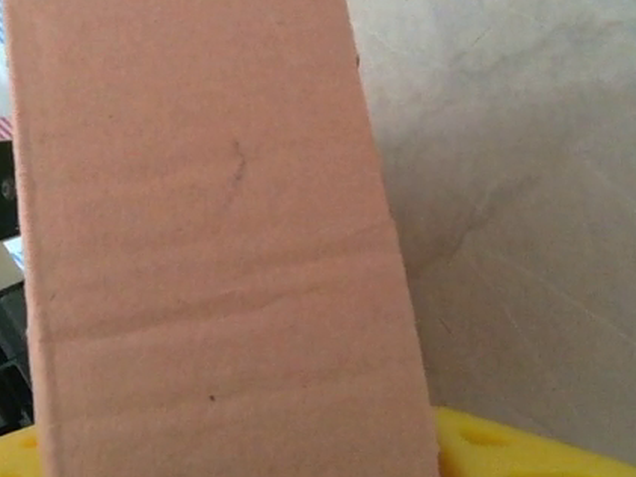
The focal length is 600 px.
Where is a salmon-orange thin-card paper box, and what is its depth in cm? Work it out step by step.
Location: (234, 412)
Endpoints: (27, 289), (396, 246)
Apparent span = √((396 − 27)² + (289 − 246)²) = 371 px
Real span ≈ 4.4 cm
Distance from the camera = focal length × real span / apparent span = 600 × 4.4 / 371 = 7.1 cm
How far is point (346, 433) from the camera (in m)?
0.066
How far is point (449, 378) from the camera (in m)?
0.154
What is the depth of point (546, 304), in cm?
12.5
